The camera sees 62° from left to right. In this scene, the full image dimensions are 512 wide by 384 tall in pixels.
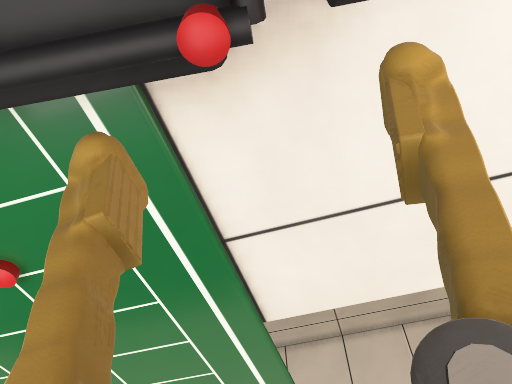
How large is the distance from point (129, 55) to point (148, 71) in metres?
0.028

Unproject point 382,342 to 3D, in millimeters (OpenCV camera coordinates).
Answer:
(512, 610, 1711)

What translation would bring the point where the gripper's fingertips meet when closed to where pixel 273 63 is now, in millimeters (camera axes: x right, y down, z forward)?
(10, -47, 84)

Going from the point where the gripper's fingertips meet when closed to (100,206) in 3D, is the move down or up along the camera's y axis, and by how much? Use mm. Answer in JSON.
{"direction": "down", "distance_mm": 23}

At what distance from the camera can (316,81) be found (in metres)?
0.226

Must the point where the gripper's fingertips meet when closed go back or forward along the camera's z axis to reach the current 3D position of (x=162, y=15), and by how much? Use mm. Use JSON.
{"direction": "forward", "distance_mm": 23}

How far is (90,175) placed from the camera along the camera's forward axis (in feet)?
0.396

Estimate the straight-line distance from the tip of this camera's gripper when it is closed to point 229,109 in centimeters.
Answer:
10.5

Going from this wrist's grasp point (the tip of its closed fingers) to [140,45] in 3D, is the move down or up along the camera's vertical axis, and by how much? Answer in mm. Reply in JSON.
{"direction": "up", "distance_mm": 31}

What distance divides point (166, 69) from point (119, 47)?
0.103 feet

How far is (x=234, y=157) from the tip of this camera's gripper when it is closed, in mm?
123

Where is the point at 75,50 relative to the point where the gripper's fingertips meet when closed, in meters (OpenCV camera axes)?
(-0.061, -0.030, 0.012)

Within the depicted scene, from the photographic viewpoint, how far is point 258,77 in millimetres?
224

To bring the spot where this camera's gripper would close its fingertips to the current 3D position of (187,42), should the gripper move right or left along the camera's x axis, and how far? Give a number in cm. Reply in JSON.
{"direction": "left", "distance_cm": 2.1}

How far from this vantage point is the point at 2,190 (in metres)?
0.257

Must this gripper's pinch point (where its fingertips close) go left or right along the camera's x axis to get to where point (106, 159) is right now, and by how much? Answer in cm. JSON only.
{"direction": "left", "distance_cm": 4.3}

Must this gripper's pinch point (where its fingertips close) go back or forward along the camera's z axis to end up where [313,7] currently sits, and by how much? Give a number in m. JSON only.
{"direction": "forward", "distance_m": 0.067}

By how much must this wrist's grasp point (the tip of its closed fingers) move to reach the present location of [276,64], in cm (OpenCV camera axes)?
(1.2, -4.7, 8.5)

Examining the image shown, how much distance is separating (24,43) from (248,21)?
89 millimetres

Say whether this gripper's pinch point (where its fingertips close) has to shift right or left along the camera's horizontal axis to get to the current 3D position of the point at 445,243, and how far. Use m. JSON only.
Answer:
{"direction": "right", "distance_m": 0.035}
